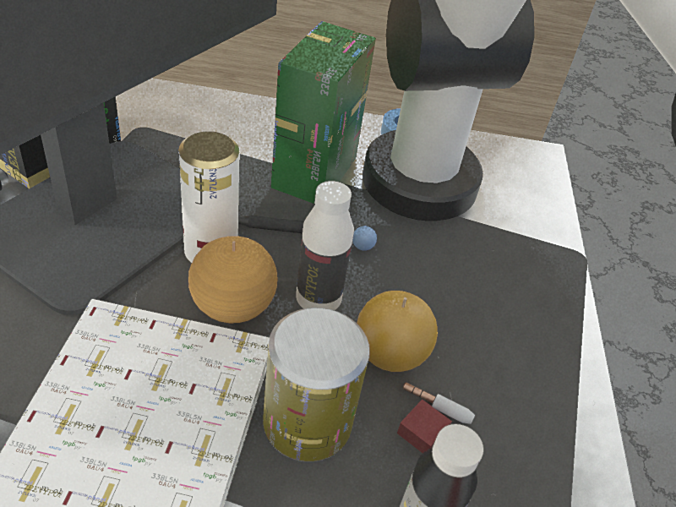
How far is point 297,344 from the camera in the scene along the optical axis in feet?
1.66

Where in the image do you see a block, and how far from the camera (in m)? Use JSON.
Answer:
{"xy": [422, 426], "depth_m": 0.577}

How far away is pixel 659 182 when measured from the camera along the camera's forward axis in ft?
7.38

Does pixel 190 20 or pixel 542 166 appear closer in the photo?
pixel 190 20

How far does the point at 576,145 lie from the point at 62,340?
2065 millimetres

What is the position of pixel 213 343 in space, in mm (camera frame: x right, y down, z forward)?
(-108, 78, 607)

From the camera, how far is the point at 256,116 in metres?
0.89

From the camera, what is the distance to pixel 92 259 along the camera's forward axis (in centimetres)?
67.4

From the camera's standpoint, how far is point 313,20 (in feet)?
3.25

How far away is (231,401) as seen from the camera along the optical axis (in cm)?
56.8

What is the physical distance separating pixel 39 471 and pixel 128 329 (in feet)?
0.46

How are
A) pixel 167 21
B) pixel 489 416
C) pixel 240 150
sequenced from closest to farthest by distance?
pixel 489 416 < pixel 167 21 < pixel 240 150

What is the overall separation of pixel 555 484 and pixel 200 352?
1.032ft

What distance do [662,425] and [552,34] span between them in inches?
40.21

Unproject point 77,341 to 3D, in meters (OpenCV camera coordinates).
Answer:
(-0.221, 0.075, 0.592)

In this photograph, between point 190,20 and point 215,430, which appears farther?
point 190,20

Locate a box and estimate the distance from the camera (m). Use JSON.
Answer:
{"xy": [319, 108], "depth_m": 0.699}

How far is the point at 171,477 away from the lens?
1.697 ft

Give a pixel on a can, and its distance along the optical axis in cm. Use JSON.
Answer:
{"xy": [313, 383], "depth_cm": 48.5}

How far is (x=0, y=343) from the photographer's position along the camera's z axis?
60.7 cm

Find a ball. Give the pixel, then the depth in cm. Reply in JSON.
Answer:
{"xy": [364, 238], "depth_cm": 72.3}
